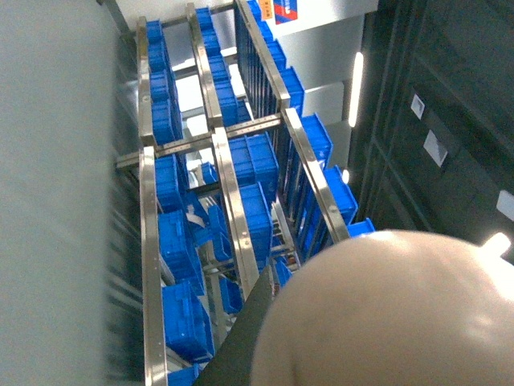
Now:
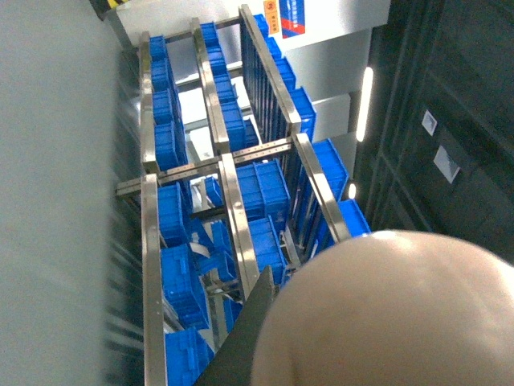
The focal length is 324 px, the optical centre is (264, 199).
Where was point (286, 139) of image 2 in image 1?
[276, 115]
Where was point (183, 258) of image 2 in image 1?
[179, 222]
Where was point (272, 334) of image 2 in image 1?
on the gripper
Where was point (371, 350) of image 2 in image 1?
on the gripper
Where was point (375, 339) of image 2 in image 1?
on the gripper
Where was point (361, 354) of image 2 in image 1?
on the gripper
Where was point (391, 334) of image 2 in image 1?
on the gripper
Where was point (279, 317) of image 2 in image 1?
on the gripper
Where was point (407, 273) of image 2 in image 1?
on the gripper
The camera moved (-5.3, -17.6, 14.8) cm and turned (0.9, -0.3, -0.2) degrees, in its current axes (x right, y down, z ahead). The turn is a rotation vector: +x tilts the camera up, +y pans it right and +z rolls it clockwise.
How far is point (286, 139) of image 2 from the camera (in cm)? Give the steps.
Same point in image 1: (276, 115)
Lens distortion: small
Without the rotation = (276, 115) rotated by (-0.9, 0.3, 0.2) degrees = (278, 120)
Shift in y = 120 - 139 = -19 px
Pixels from centre = 120 - 199 = -79 px
Depth = (focal length * move down - pixels from centre * move ahead) / shift = (324 * (-17.6) - (-79) * 14.8) / (-19) = (-5702.4 - (-1169.2)) / (-19) = -4533.2 / (-19) = 238.6 cm
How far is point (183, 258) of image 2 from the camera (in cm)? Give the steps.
Same point in image 1: (179, 222)
Lens distortion: small
Without the rotation = (179, 222) rotated by (-0.9, 0.3, 0.2) degrees = (181, 227)
Shift in y = 227 - 258 = -31 px
Pixels from centre = 227 - 199 = 28 px
Depth = (focal length * move down - pixels from centre * move ahead) / shift = (324 * (-17.6) - 28 * 14.8) / (-31) = (-5702.4 - 414.4) / (-31) = -6116.8 / (-31) = 197.3 cm
